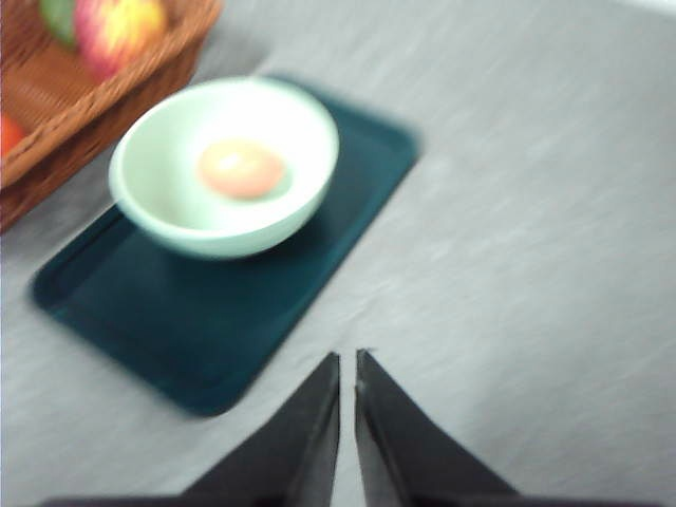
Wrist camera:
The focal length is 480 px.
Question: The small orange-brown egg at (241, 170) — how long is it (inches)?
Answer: Maybe 2.4 in.

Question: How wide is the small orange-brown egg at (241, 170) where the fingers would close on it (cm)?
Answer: I'd put it at 4.0 cm.

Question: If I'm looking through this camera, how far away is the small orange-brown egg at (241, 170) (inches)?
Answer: About 12.5 in.

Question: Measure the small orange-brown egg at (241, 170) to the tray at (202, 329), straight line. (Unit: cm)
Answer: approx 10.6 cm

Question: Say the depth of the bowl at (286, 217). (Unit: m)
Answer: Its depth is about 0.275 m.

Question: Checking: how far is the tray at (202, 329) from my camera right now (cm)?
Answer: The camera is 29.5 cm from the tray at (202, 329).

